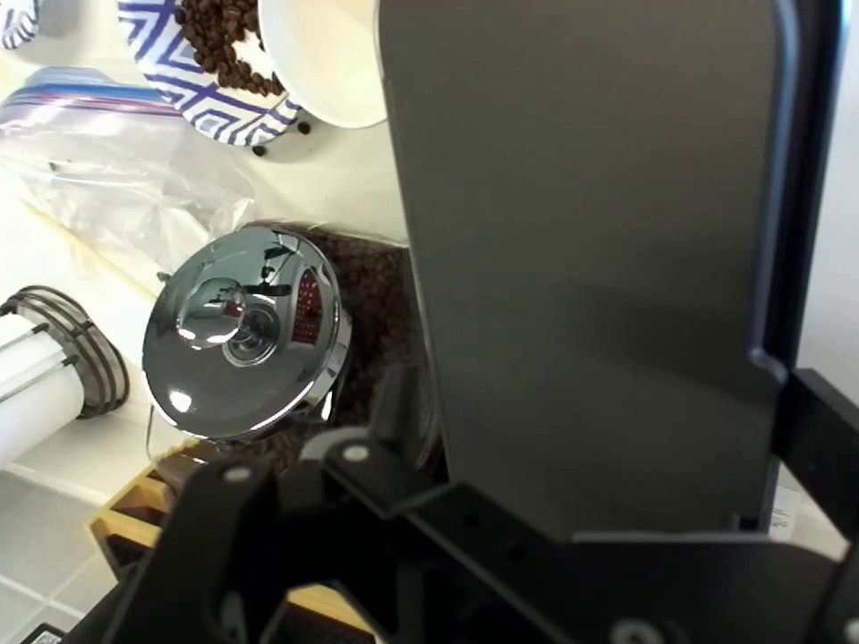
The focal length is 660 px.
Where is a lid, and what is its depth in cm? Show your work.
Pixel: (247, 318)
Edges: (147, 382), (337, 287)
Span in the image = sqrt((337 - 147)^2 + (382 - 287)^2) = 212 px
Physical span: about 12.2 cm
Depth = focal length * physical span / span in the image = 660 * 12.2 / 212 = 38.0 cm
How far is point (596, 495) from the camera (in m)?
0.208
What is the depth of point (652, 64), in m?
0.136
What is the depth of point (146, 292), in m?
0.629
